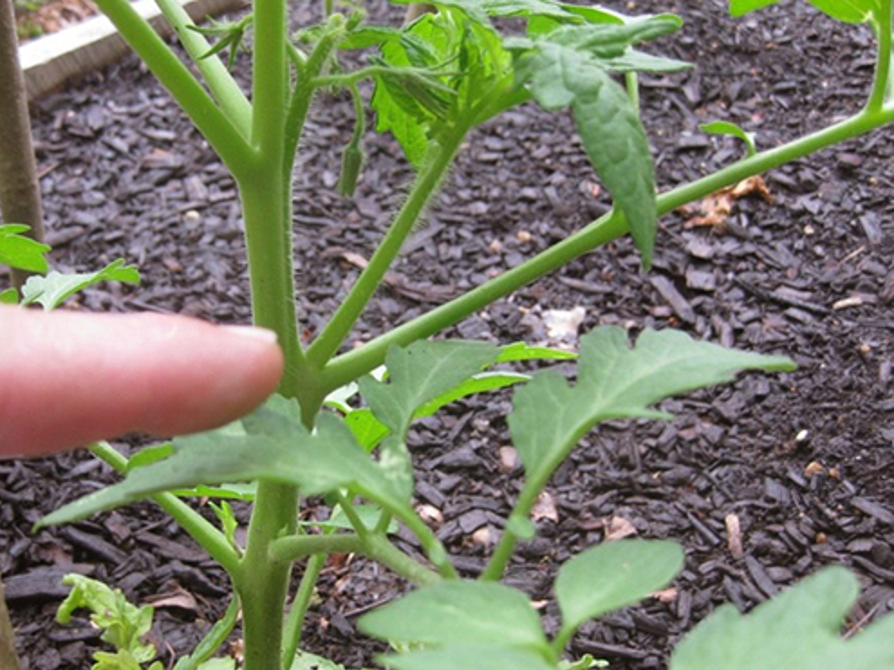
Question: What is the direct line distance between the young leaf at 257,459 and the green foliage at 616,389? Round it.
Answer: 5 centimeters

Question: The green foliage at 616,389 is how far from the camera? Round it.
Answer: Somewhere near 24 centimeters.

